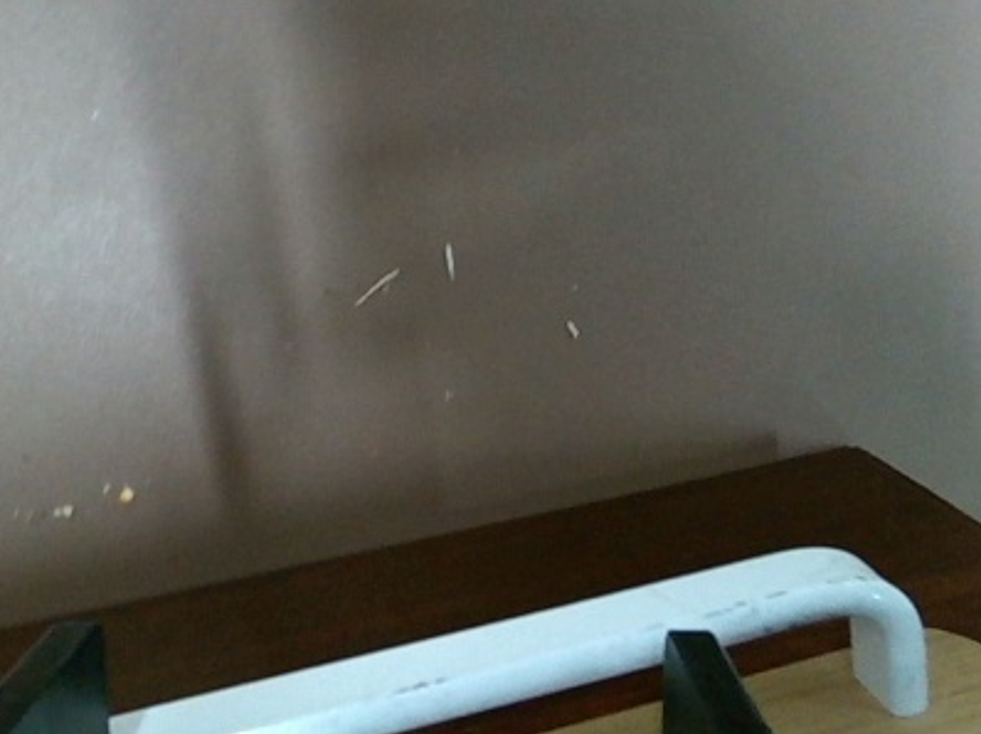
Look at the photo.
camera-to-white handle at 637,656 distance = 176 millimeters
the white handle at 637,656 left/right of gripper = Right
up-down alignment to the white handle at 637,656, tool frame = Down by 6 millimeters
